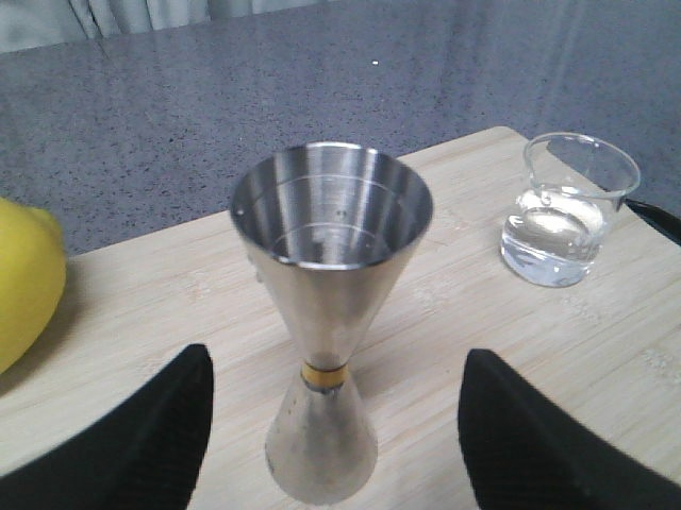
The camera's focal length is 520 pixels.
Question: pointing at the jigger @ (x=328, y=319): required horizontal and vertical move
(in millimeters) Answer in JSON. Use signs: + is right and up.
Answer: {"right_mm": -2, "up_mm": 13}

Question: How much does the wrist need to advance for the fingertips to be even with the jigger @ (x=328, y=319)? (in millimeters) Answer in JSON.
Answer: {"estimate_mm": 6}

